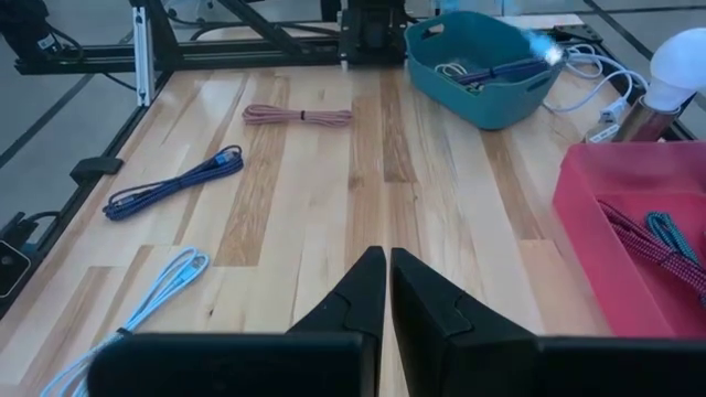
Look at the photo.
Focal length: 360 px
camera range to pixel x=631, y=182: 0.39 meters
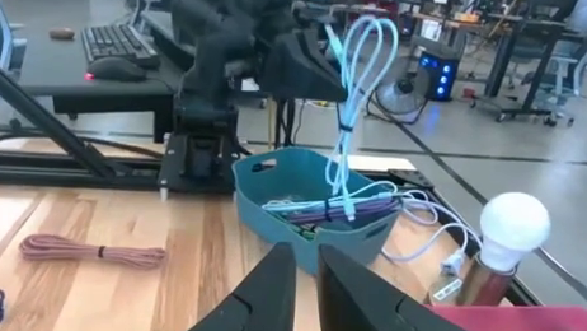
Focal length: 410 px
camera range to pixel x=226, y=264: 0.48 meters
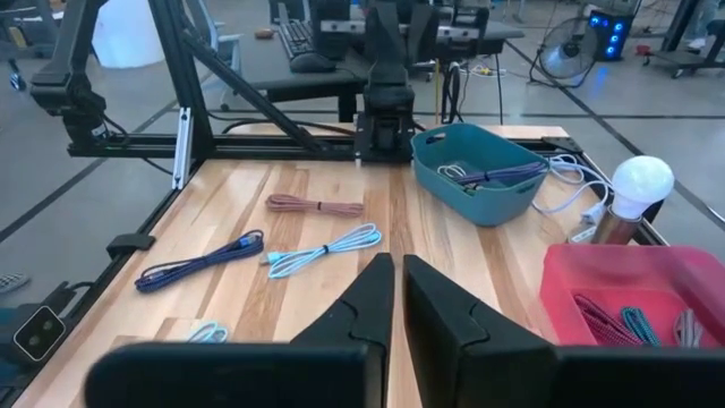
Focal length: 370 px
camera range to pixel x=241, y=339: 0.41 meters
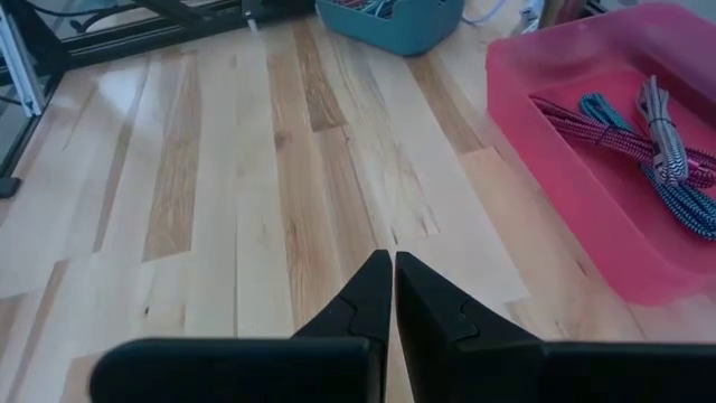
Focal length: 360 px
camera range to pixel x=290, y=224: 0.33 meters
